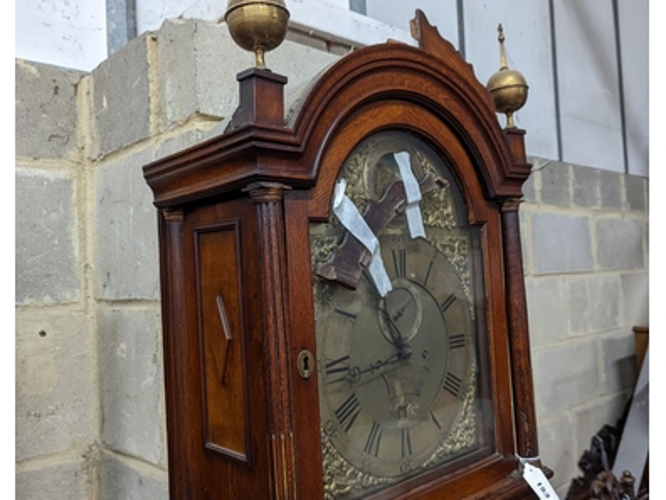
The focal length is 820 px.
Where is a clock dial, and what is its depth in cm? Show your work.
Position in the image: (396, 322)
Edges: (389, 487), (402, 133)
Size in the image = √((402 - 389)² + (487 - 133)²) = 354 px
Actual size ≈ 43.0 cm
Depth = focal length · actual size / size in the image = 820 · 43.0 / 354 = 99.6 cm
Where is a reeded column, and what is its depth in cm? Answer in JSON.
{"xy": [280, 391], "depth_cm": 85.1}
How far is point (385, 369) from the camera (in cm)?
97.6
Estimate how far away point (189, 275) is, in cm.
98.9
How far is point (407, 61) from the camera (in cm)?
99.3
